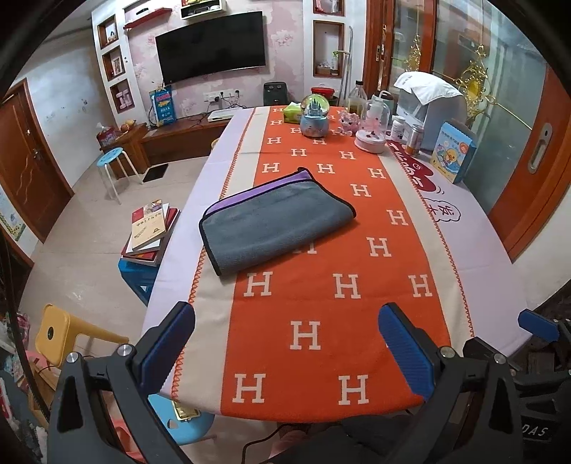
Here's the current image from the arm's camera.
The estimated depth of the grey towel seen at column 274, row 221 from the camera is 439 mm.
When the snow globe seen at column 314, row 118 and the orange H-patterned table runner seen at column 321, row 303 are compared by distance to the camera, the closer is the orange H-patterned table runner.
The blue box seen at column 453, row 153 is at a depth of 504 mm.
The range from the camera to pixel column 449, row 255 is 386 mm.
